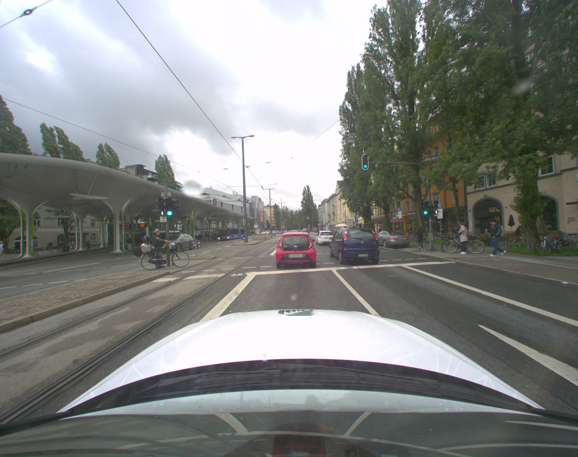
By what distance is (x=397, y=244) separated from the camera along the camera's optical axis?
1694 cm

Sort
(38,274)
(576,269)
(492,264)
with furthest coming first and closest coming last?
(38,274), (492,264), (576,269)

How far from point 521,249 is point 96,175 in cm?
2772

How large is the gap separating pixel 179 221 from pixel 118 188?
57638 mm

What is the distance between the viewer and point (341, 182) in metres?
39.8

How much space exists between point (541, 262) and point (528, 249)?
3.66 metres

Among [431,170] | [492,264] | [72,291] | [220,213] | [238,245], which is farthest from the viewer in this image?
[220,213]

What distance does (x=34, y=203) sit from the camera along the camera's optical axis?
2243cm

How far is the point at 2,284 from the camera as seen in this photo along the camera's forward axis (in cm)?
804

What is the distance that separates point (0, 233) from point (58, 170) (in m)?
35.5

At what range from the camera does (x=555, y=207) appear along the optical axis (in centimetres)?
1690

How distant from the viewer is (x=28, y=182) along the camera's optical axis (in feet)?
63.1

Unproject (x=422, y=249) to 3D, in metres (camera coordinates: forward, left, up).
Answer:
(14.39, -8.60, -1.48)

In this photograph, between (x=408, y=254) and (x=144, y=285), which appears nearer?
(x=144, y=285)

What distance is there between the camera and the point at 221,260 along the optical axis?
11630 mm

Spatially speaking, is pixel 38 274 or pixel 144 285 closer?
pixel 144 285

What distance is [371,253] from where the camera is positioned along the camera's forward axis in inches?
345

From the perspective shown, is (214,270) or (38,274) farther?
(38,274)

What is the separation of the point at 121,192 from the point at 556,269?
98.1 ft

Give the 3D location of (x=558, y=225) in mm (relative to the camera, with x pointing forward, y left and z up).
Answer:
(16746, -20582, 99)

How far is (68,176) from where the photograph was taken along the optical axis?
60.7 feet

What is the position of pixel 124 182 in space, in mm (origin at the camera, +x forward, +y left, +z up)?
(19085, 14895, 3869)

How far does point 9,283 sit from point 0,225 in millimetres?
46875
